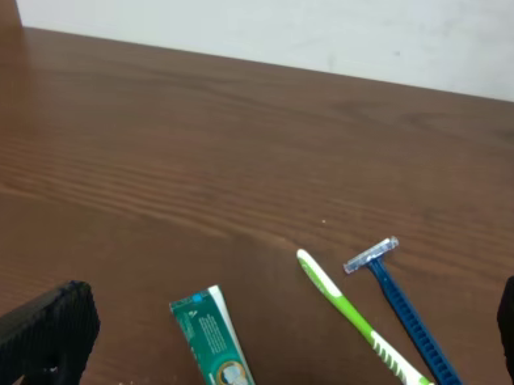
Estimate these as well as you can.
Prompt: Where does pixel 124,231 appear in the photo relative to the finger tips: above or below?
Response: above

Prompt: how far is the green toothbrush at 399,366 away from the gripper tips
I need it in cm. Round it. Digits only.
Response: 19

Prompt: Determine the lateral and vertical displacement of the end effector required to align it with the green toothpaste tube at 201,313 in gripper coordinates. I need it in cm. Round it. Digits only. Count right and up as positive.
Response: -5, -13

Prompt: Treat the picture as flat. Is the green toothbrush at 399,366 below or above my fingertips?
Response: below

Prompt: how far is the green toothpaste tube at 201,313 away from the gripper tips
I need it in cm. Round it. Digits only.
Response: 19

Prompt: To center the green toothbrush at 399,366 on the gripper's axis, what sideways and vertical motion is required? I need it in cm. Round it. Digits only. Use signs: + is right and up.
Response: 6, -15

